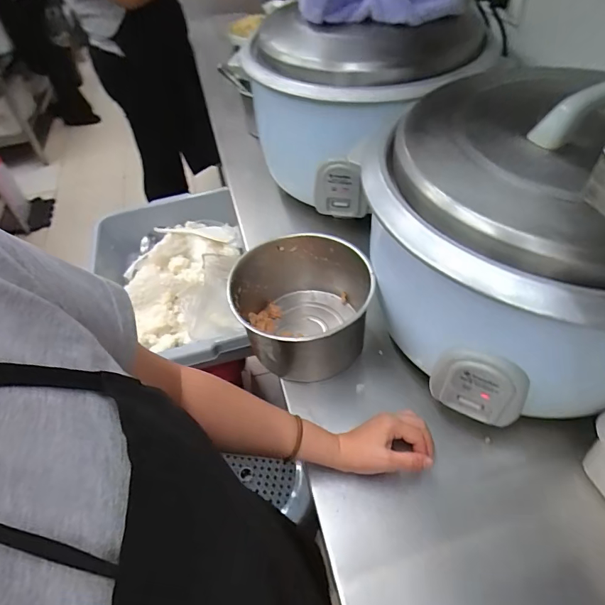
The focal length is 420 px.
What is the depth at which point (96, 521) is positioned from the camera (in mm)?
186

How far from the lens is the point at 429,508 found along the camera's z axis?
1.629 feet

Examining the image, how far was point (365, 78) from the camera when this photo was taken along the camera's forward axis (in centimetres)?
62.6

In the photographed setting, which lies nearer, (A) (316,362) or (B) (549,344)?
(B) (549,344)

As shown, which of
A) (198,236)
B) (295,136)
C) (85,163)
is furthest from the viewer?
(85,163)

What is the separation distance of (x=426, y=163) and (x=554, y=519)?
1.374 ft

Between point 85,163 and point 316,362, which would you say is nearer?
point 316,362

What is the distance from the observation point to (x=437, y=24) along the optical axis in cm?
65.3

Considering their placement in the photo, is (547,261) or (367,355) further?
(367,355)

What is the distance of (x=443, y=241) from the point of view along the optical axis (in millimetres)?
392

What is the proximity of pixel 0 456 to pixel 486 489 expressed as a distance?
50.2cm

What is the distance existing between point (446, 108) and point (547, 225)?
22.5 centimetres

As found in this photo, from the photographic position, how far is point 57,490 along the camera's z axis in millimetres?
181

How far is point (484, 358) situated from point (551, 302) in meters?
0.111

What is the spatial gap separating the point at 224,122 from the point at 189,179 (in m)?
0.731

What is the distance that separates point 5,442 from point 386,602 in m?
0.429

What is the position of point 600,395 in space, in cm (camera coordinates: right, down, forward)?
(33.2, 10.3, 47.0)

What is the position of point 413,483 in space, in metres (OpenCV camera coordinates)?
(0.136, 0.222, 0.515)

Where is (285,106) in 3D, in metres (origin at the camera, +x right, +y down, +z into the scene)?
(-0.027, -0.317, 0.680)

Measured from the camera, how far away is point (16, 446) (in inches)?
7.01

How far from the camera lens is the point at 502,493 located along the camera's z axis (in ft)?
1.632

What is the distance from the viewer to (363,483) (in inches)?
20.28

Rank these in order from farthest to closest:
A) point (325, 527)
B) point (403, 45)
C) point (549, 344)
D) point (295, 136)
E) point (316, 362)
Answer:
1. point (295, 136)
2. point (403, 45)
3. point (316, 362)
4. point (325, 527)
5. point (549, 344)
